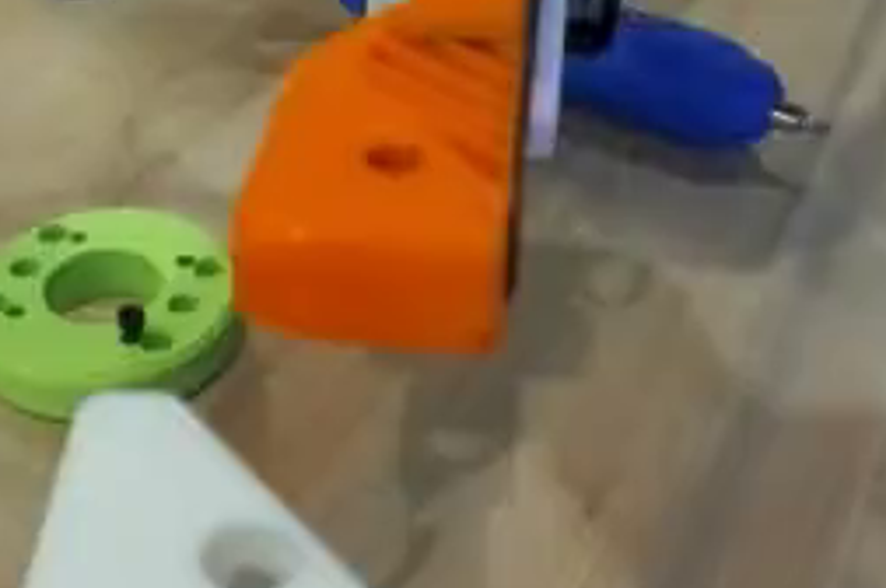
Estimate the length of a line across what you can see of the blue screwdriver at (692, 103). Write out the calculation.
Real size ≈ 4.7 cm
Edge pixels: (678, 145), (716, 32)
Size in the image = √((716 − 678)² + (145 − 32)²) = 119 px
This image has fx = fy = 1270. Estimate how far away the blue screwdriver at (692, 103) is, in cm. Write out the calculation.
Depth = focal length × real size / size in the image = 1270 × 4.7 / 119 = 50.2 cm
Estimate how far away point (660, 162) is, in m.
0.519
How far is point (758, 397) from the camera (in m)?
0.413
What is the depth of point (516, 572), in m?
0.355
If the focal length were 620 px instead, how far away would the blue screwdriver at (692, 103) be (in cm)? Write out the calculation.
Depth = focal length × real size / size in the image = 620 × 4.7 / 119 = 24.5 cm
